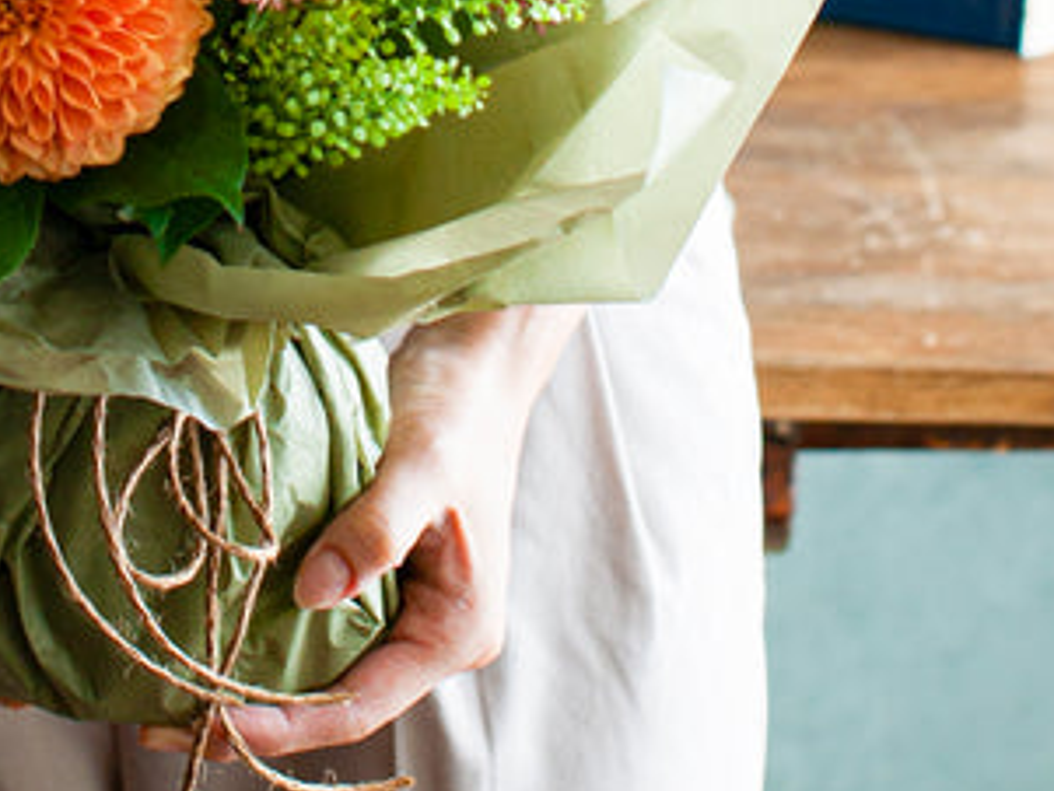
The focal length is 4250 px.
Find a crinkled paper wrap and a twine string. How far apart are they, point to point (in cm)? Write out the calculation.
Crinkled paper wrap: pixel (334, 243), depth ≈ 115.0 cm
Twine string: pixel (211, 558), depth ≈ 117.8 cm
Difference in the image plane ≈ 9.5 cm
Depth difference = 117.8 − 115.0 = 2.8 cm
Total distance = √(difference in the image plane² + depth difference²) = √(9.5² + 2.8²) = 9.9 cm
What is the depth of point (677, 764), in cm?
130.7
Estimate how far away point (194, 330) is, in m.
1.146
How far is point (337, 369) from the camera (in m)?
1.206
